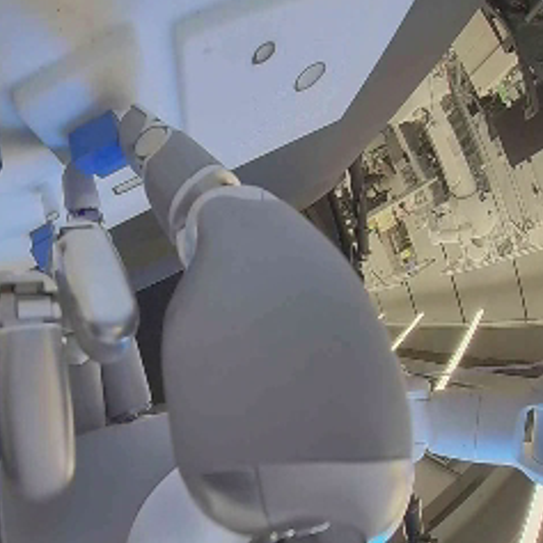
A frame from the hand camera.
### the depth at the point at (65, 51)? No need to be exact.
0.08 m

### Is the distance from the camera to the point at (308, 53) greater than the distance to the point at (53, 104)? Answer yes or no.
Yes

### whether the point at (269, 56) is farther from the viewer than the point at (344, 88)
Answer yes or no.
No

